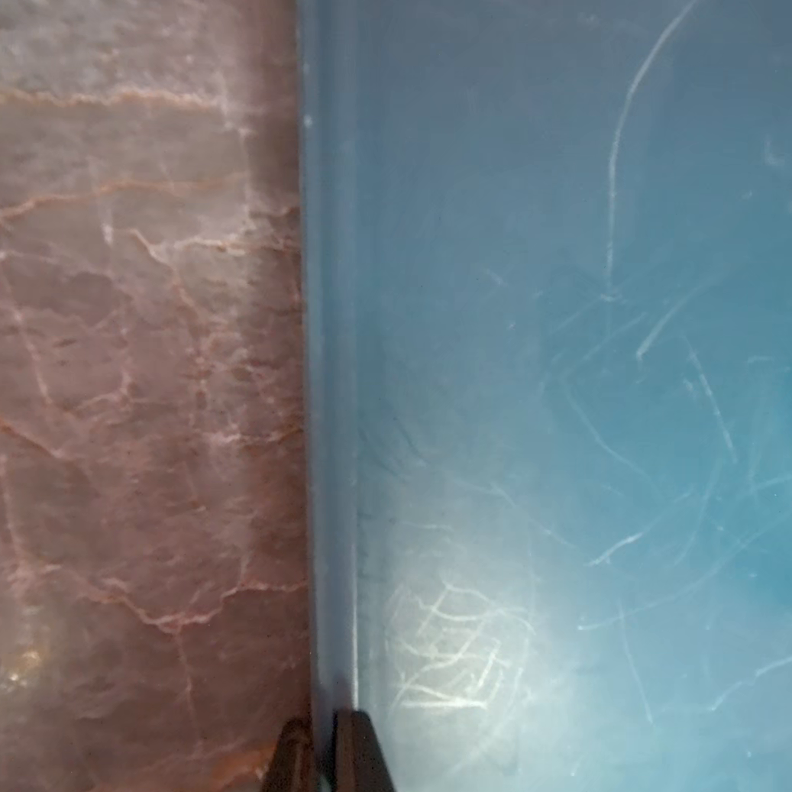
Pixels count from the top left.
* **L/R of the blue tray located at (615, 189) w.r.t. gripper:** right
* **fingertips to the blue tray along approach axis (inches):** 1.5
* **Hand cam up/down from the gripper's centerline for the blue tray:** up
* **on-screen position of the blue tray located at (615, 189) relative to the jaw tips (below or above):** above
